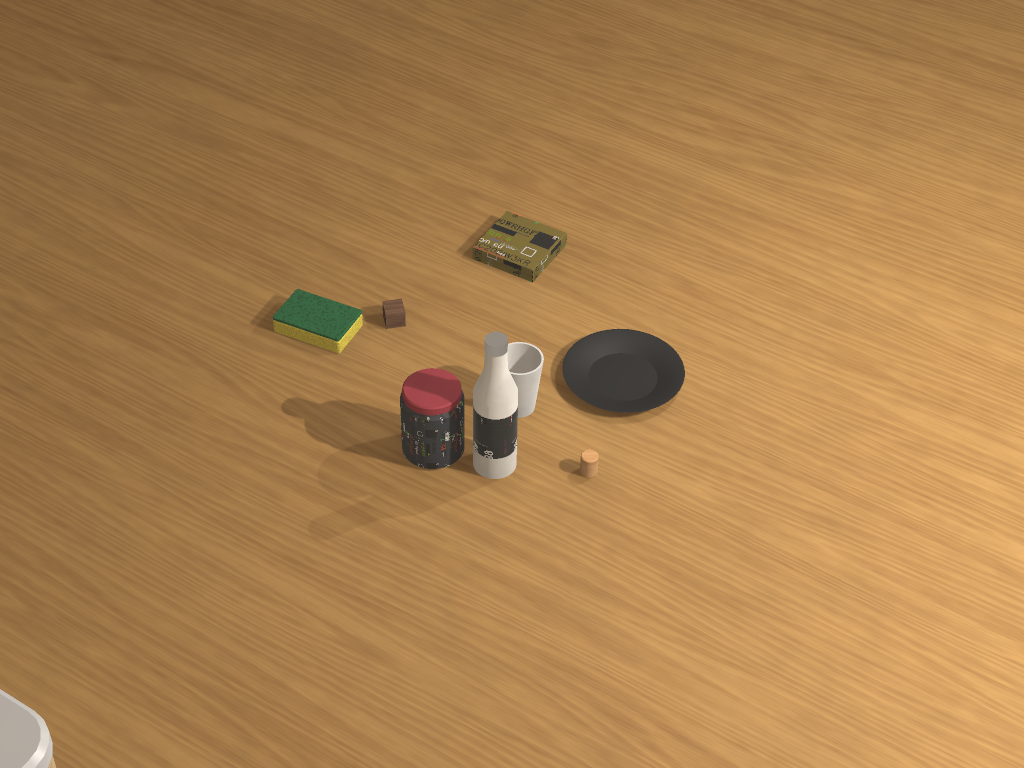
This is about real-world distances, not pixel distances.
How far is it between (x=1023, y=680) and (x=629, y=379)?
69.9 cm

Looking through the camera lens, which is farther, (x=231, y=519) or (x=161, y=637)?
(x=231, y=519)

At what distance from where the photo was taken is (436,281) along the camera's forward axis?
262.3 cm

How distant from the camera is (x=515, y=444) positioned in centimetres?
230.2

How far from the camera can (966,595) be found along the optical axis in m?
2.19

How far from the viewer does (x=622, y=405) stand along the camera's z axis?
241.4cm

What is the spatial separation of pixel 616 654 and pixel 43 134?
1429 mm

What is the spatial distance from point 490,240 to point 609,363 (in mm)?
313

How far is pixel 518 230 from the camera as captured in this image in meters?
2.68

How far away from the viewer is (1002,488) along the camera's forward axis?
2.32m

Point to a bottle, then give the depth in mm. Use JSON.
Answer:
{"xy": [495, 412], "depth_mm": 2234}

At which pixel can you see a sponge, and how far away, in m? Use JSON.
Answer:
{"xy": [318, 320], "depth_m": 2.507}

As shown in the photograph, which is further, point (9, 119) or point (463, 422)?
point (9, 119)

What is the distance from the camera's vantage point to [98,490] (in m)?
2.30

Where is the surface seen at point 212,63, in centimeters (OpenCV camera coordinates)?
(-53.9, -57.7, 305.2)

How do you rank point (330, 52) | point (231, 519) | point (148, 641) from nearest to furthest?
1. point (148, 641)
2. point (231, 519)
3. point (330, 52)

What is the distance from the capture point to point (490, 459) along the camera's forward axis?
2.30m

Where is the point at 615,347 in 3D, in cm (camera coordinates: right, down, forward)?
(15.3, -5.4, 250.8)

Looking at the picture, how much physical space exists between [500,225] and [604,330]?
0.28 m
